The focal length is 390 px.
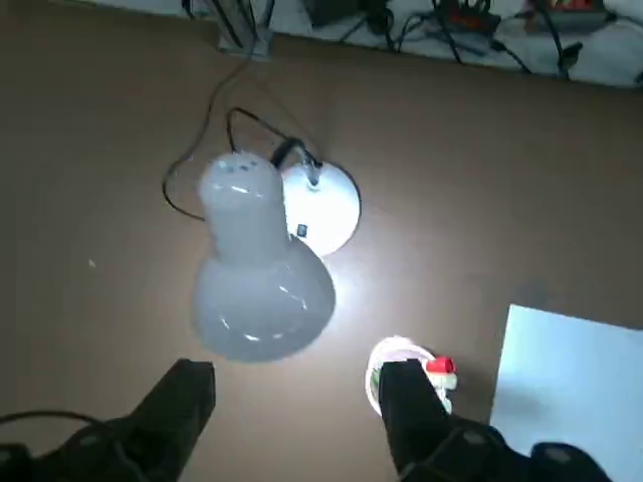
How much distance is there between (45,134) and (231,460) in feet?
1.93

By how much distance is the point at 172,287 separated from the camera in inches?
22.78

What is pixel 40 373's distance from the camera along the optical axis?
588 mm

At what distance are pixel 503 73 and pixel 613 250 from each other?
0.29 meters

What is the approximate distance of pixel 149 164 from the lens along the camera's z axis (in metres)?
0.60

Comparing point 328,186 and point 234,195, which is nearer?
point 234,195

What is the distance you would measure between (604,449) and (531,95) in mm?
484

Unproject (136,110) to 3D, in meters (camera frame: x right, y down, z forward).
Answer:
(-0.299, -0.213, 0.613)

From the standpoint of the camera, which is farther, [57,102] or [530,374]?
[57,102]

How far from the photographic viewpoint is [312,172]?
1.652 feet

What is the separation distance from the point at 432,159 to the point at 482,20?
8.19 inches

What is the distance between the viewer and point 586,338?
512mm

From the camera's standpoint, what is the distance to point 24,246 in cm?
61.1

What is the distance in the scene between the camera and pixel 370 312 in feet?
1.79

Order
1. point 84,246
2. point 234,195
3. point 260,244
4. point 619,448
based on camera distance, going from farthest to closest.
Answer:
point 84,246 → point 619,448 → point 260,244 → point 234,195

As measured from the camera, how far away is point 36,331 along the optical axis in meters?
0.59

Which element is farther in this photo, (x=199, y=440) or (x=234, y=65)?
(x=234, y=65)

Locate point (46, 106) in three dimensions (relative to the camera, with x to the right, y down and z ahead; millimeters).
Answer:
(-455, -227, 631)

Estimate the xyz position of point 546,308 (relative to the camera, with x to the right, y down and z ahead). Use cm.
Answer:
(29.9, 8.6, 52.1)

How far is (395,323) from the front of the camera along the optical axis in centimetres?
53.9

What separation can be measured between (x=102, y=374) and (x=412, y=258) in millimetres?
488

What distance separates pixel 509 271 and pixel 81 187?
0.66m

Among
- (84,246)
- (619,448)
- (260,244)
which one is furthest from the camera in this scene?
(84,246)
